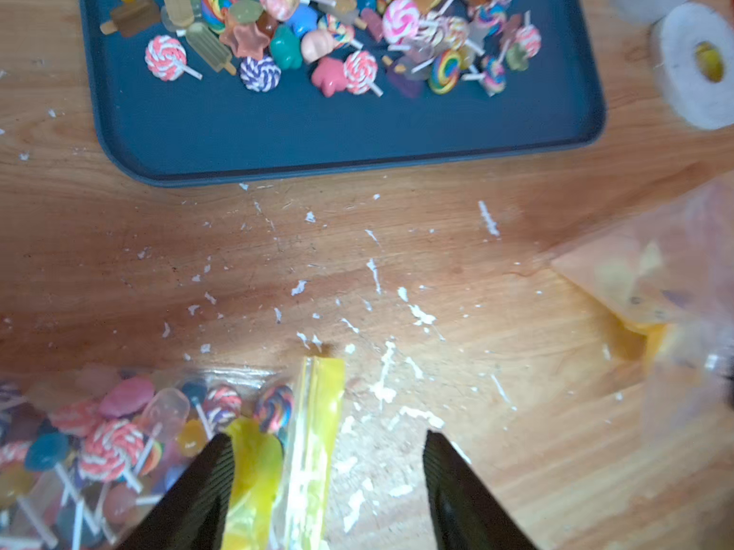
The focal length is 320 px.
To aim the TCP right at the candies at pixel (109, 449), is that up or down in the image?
Down in the wrist-cam view.

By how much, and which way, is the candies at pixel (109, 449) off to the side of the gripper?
3.8 in to the left, roughly.

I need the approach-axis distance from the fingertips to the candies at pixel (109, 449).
1.2 in ahead.

